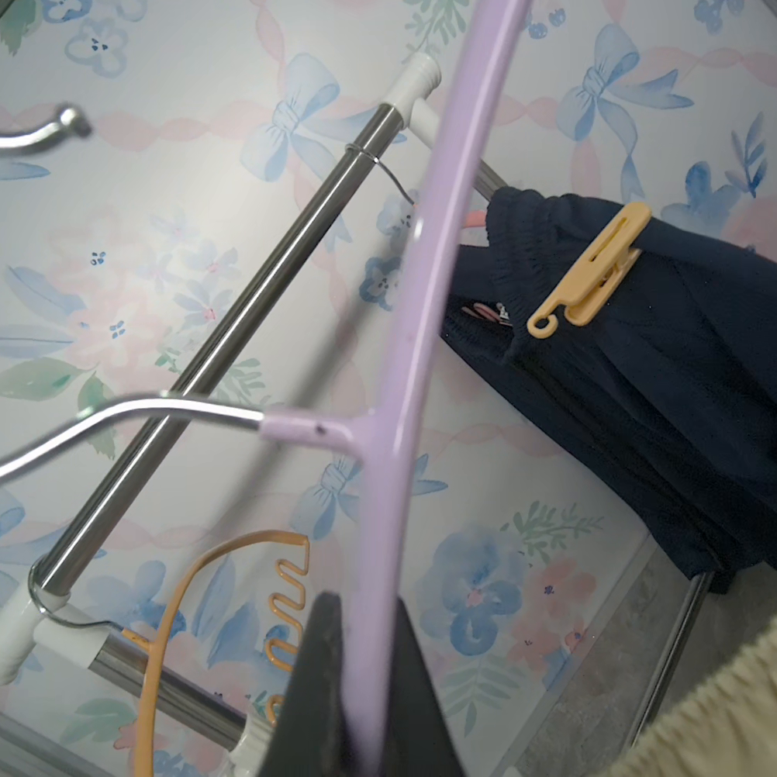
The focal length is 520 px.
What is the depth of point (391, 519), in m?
0.063
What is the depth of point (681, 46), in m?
0.658
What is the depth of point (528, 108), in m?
0.631
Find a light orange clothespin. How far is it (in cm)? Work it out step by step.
Pixel: (588, 284)
Edge pixels: (546, 337), (649, 209)
Apparent size = sqrt((649 - 546)^2 + (337 - 209)^2) = 164 px
Physical size ≈ 7.5 cm
Distance from the camera = focal length * physical size / apparent size = 520 * 7.5 / 164 = 23.8 cm
